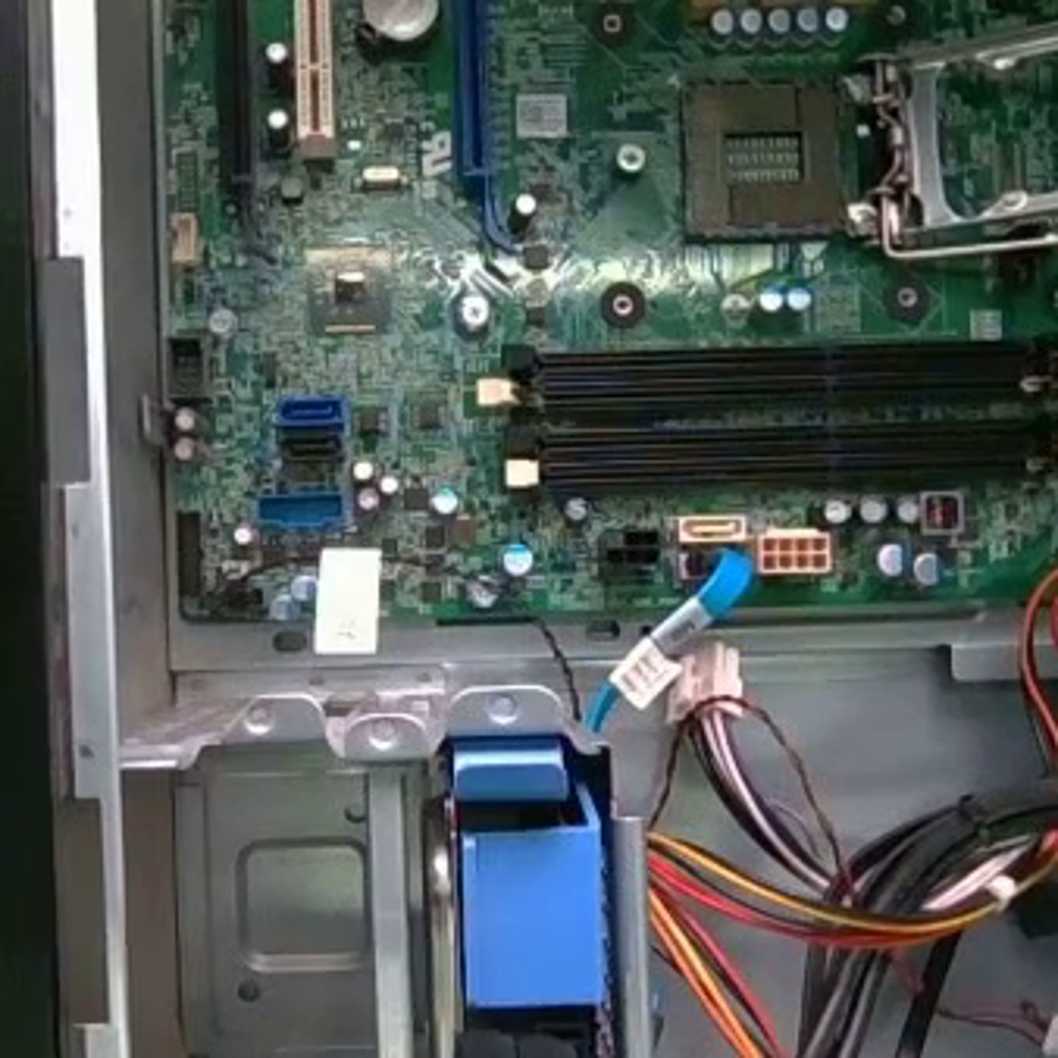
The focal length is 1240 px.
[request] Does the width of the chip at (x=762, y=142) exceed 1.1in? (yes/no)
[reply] yes
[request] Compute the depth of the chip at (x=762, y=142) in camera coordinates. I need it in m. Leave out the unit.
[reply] 0.32
